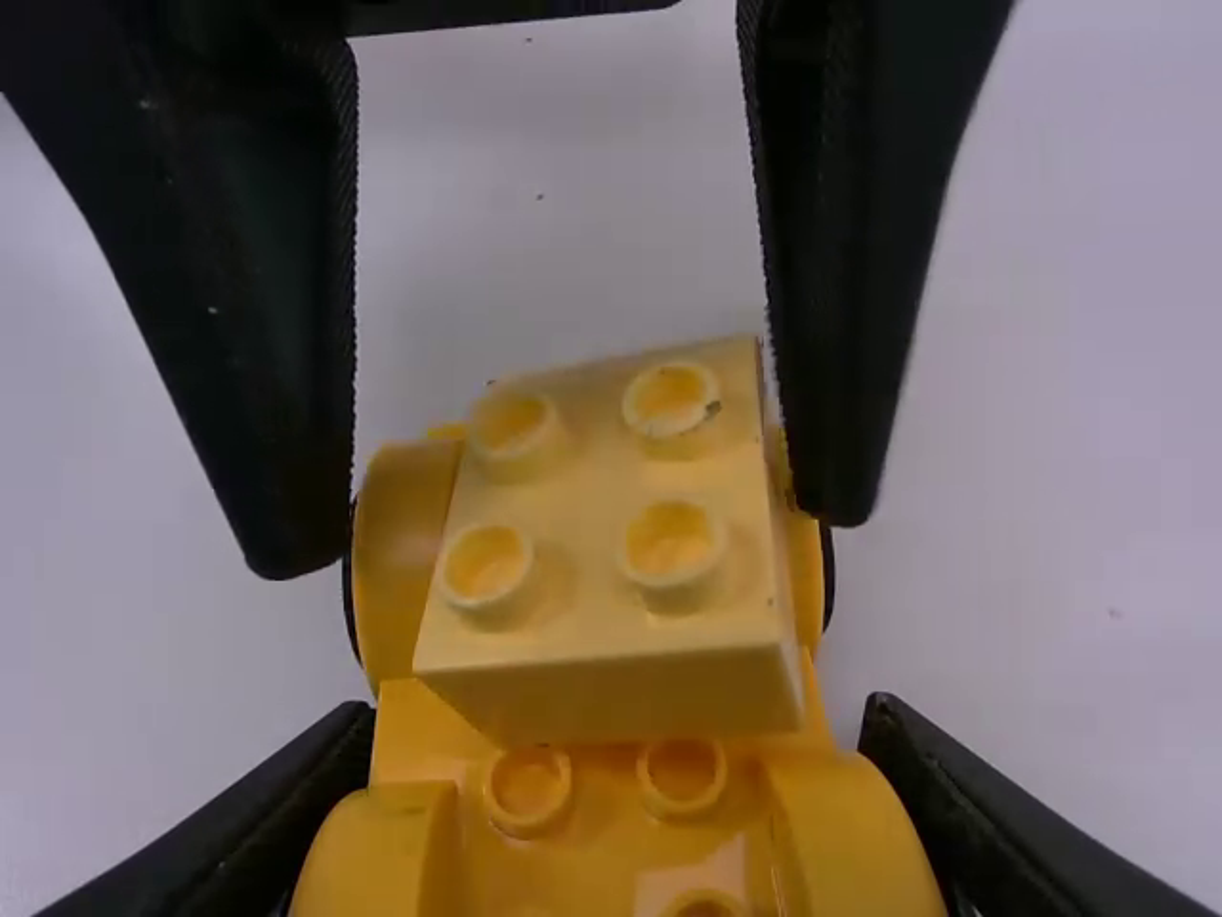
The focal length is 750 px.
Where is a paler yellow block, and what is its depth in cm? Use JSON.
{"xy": [608, 602], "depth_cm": 6.7}
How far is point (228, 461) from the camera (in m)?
0.07
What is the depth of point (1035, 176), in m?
0.19
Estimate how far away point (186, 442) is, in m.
0.14
